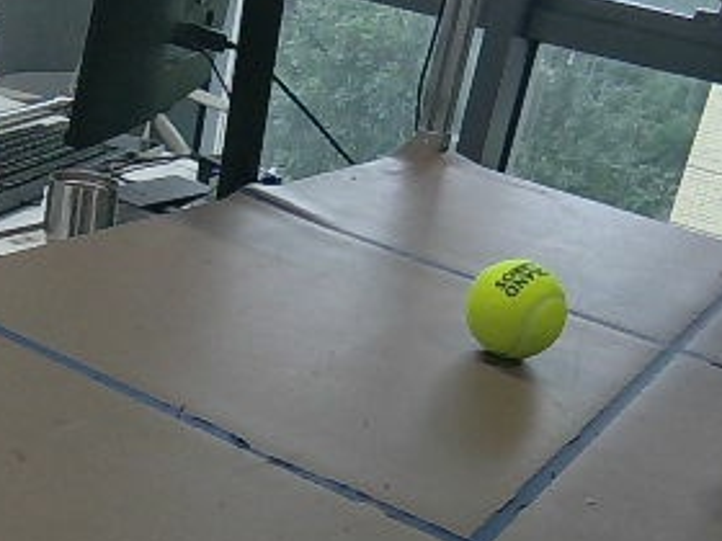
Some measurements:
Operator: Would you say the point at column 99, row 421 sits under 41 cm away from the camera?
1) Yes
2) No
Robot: 2
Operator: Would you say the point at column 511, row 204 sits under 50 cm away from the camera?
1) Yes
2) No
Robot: 2
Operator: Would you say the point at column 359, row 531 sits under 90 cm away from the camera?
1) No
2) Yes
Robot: 2
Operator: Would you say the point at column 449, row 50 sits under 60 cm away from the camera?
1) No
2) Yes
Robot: 1
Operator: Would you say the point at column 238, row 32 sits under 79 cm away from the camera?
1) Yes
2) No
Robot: 2
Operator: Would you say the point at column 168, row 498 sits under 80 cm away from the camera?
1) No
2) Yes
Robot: 2
